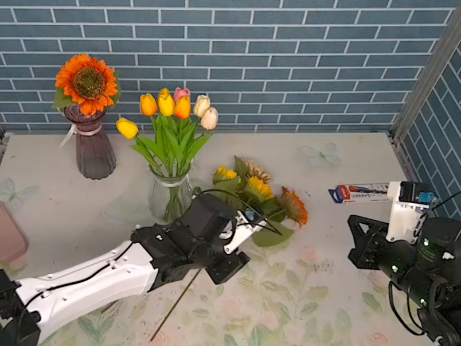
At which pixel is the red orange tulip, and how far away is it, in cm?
(181, 105), 84.4 cm
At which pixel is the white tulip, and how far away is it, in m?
(201, 104), 0.865 m
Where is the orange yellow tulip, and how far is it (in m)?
(166, 101), 0.862 m
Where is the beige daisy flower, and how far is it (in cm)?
(253, 169), 106.7 cm
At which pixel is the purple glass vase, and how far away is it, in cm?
(95, 158), 108.0 cm
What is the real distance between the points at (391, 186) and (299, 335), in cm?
39.9
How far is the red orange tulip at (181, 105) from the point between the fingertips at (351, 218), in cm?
38.0
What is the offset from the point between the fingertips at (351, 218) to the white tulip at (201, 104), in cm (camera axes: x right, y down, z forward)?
-25.2, -21.7, 13.9
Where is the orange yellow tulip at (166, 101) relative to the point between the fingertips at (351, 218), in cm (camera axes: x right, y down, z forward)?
-32.3, -22.2, 13.6
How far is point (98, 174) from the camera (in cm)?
111.3
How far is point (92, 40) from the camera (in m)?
1.035
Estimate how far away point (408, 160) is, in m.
1.241
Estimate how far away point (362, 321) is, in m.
0.892
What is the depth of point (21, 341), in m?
0.417
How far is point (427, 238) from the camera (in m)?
0.523
